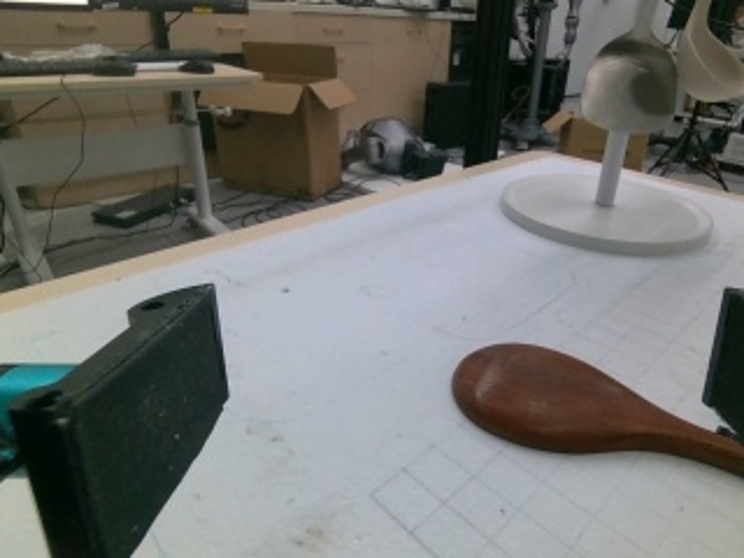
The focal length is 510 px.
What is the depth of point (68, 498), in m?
0.056
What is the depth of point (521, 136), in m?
3.644
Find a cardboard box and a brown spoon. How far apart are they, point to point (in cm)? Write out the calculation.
Cardboard box: at (277, 147), depth ≈ 228.2 cm
Brown spoon: at (535, 396), depth ≈ 24.8 cm
Gap across the image ≈ 94.0 cm
Depth gap = 228.2 - 24.8 = 203.4 cm
Distance = √(gap across the image² + depth gap²) = √(94.0² + 203.4²) = 224.1 cm
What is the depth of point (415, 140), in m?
2.655
